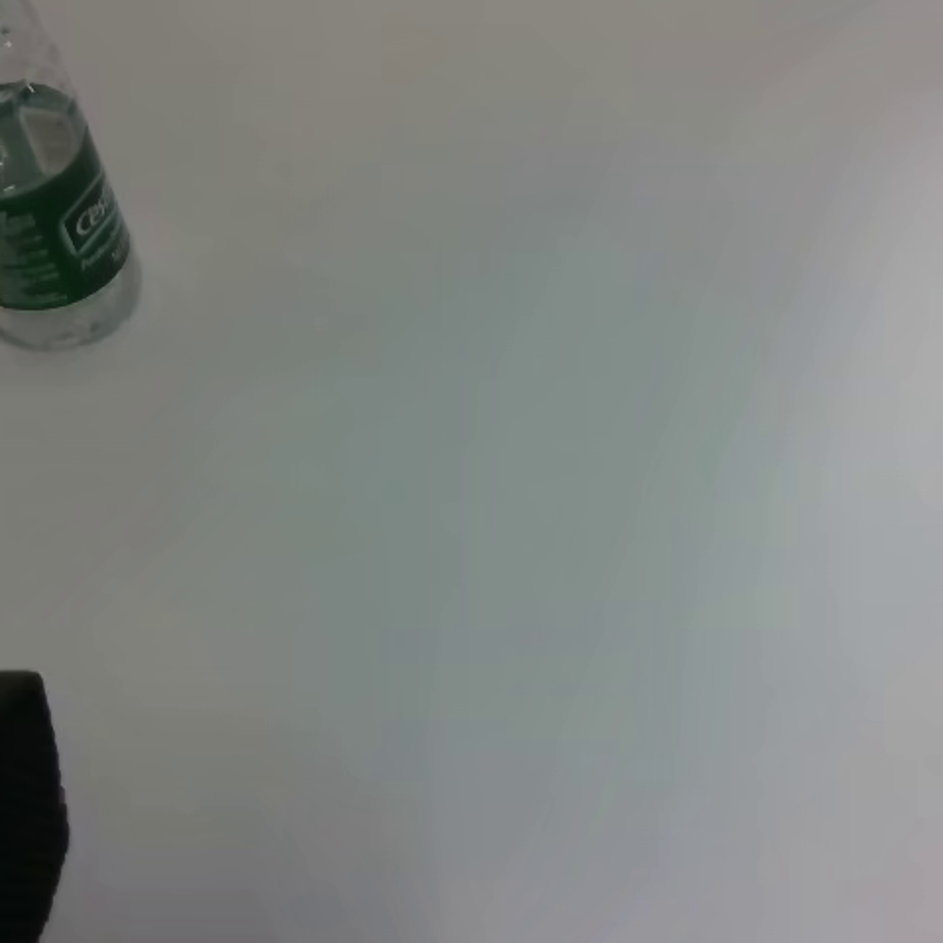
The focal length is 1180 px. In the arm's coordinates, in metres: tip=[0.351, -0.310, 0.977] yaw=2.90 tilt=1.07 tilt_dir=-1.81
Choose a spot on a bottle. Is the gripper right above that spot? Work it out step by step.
Bottle: at (28, 217)
Where the gripper would land: below the picture
Error right in the picture: about -0.161 m
Error up in the picture: about 0.264 m
Picture right, in the arm's axes = (cos(yaw), sin(yaw)) = (cos(2.90), sin(2.90)) = (-0.971, 0.239)
Picture up, in the arm's axes = (-sin(yaw), cos(yaw)) = (-0.239, -0.971)
Move = error right * picture right + error up * picture up = -0.161 * (-0.971, 0.239) + 0.264 * (-0.239, -0.971) = (0.093, -0.295) m
New position = tip + move = (0.351, -0.310) + (0.093, -0.295) = (0.444, -0.605) m
Distance to move = sqrt(0.093^2 + (-0.295)^2) = 0.309 m
Lined up (within 0.02 m)? 0.309 >= 0.02, so no
